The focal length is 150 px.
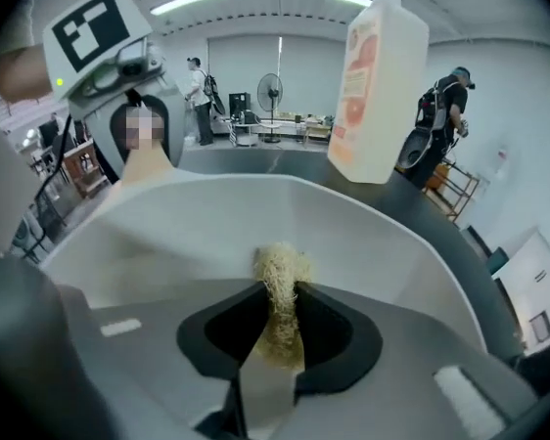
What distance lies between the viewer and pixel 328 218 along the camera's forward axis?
4.48 inches

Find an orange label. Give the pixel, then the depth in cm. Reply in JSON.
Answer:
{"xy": [356, 110], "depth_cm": 12.9}

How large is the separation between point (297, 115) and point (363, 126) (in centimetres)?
386.8

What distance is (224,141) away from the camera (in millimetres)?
3048

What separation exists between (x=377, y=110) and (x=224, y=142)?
354.3 cm

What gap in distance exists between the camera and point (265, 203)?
0.12 meters

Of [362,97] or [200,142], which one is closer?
[362,97]

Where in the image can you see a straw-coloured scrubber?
(278, 275)

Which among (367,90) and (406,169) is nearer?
(367,90)

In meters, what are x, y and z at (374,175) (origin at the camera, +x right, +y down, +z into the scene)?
(0.130, -0.057, 0.163)

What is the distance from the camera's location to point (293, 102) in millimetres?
2878

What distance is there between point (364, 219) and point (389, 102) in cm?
13.4

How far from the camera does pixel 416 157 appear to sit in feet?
3.51

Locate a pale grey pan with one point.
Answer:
[379,255]

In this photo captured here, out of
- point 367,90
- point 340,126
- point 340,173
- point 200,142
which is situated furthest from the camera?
point 200,142

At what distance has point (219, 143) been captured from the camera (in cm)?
294.1

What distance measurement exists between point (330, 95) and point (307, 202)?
4.08m

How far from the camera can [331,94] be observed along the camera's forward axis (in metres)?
2.63

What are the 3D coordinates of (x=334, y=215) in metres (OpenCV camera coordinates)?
(0.047, -0.003, 0.111)

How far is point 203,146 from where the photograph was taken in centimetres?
284.4
